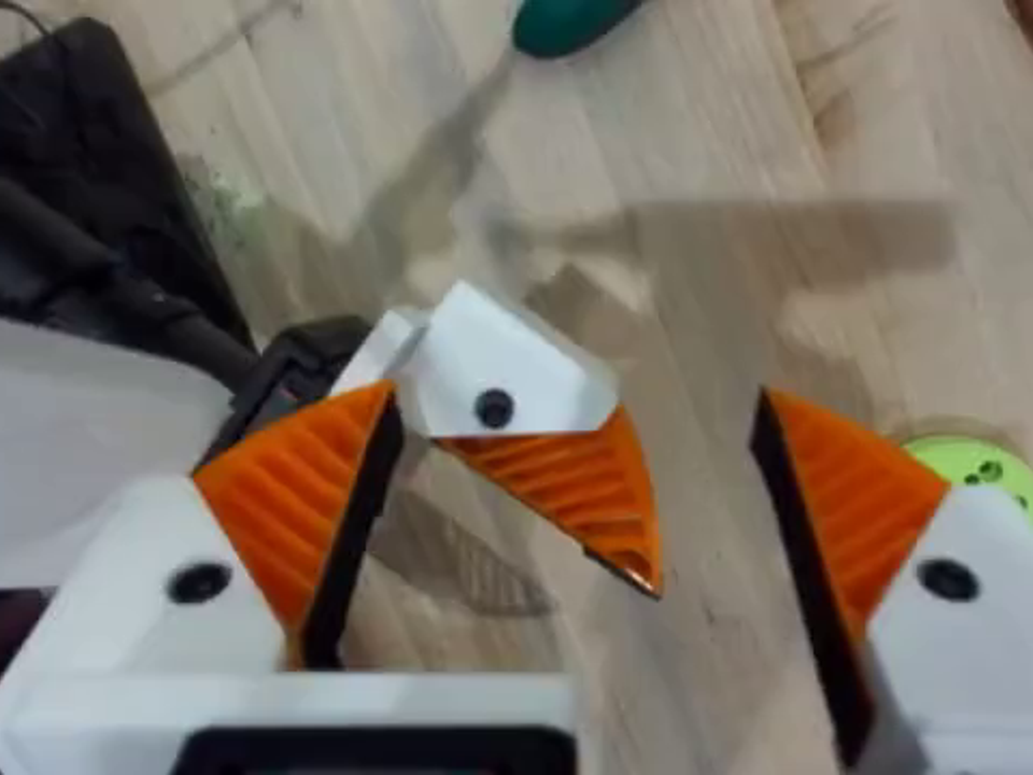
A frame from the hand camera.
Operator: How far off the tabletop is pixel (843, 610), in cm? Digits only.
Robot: 28.9
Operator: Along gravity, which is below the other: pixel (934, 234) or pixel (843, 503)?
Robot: pixel (934, 234)
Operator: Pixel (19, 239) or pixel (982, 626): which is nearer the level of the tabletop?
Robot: pixel (19, 239)
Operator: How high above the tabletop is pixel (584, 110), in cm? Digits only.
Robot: 0.0
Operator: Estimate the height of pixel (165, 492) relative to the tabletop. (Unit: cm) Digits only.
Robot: 28.3
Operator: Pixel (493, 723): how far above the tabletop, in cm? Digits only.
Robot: 31.3
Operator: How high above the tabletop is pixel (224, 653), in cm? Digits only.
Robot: 30.7
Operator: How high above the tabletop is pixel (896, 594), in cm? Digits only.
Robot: 28.8
